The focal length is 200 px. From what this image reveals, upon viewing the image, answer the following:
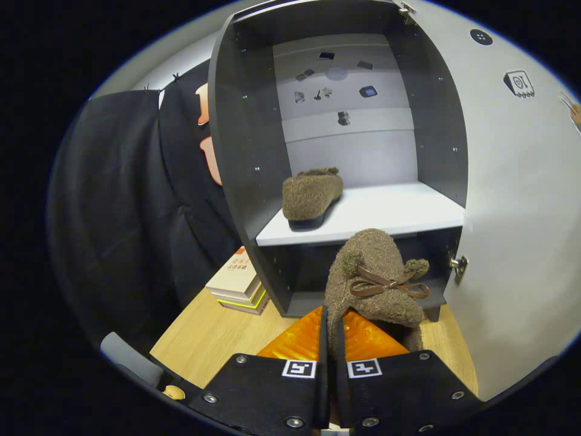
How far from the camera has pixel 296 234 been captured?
294 millimetres

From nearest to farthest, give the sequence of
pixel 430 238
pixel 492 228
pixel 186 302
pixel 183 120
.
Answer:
pixel 492 228, pixel 430 238, pixel 183 120, pixel 186 302

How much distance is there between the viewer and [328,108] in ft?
1.434

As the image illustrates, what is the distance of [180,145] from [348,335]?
1.105m

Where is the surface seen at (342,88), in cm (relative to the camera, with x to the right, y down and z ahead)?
(11.4, -39.5, 40.6)

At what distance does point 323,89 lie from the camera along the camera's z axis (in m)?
0.419

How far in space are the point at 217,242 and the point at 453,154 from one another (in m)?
1.089

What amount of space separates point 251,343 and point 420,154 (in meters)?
0.697

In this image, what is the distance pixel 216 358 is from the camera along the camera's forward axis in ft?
1.193

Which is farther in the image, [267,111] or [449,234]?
[267,111]

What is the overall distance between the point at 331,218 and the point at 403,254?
0.851ft

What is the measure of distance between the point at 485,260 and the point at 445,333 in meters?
0.266

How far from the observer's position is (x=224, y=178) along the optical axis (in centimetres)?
26.4

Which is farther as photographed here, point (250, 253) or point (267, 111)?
point (267, 111)

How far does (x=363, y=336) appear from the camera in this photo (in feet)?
0.289

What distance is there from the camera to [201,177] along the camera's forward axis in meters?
0.900

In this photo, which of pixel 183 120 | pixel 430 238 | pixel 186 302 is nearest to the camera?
pixel 430 238

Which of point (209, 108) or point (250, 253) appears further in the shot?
point (250, 253)

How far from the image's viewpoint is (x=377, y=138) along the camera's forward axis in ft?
1.422

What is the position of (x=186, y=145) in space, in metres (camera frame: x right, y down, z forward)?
(-0.545, -0.414, 0.847)

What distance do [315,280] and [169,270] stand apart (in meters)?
0.872

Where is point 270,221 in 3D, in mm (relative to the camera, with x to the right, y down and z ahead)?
(-37, 8, 362)

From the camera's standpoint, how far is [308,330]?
10.3 cm
